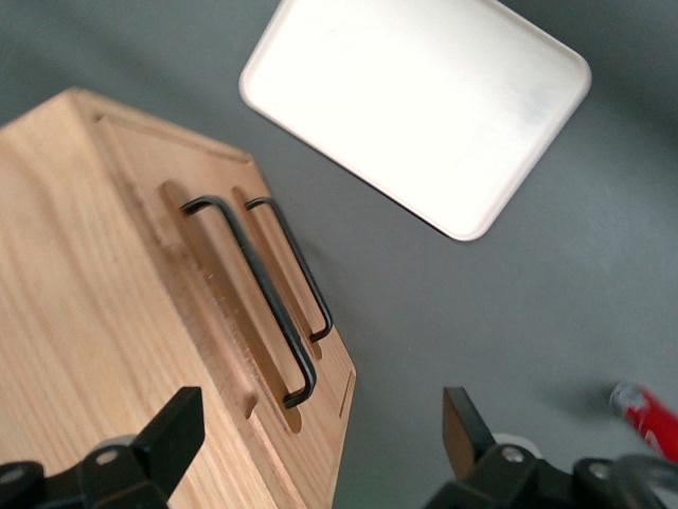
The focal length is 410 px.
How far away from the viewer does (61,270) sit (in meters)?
0.244

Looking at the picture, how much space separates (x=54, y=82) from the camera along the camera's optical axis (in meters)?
0.579

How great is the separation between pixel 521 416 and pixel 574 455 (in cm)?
9.3

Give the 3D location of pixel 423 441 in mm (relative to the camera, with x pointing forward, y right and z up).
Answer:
(589, 115, -270)

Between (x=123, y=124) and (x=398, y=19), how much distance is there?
0.388m

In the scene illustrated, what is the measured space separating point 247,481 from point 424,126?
0.451 metres

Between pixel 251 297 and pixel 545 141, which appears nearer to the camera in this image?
pixel 251 297

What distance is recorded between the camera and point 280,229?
50.3 centimetres

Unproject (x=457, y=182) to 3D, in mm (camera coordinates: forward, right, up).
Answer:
(538, 149, 95)

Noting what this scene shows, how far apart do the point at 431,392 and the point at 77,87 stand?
664 millimetres

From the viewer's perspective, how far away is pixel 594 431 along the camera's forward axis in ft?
1.840

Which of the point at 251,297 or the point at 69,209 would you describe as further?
the point at 251,297

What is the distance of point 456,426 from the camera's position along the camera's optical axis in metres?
0.117

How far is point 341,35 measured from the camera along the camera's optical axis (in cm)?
52.7

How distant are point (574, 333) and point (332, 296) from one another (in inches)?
13.09

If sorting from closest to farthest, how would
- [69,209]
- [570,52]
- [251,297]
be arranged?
[69,209] → [251,297] → [570,52]

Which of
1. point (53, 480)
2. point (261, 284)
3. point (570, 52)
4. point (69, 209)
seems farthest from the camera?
point (570, 52)

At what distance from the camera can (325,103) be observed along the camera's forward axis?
542mm

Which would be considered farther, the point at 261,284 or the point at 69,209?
the point at 261,284

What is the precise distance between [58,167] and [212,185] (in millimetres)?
145

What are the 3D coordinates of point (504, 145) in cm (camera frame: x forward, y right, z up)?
(52.5, 20.8, 14.1)

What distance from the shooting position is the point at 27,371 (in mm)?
259

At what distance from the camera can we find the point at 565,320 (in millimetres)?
546
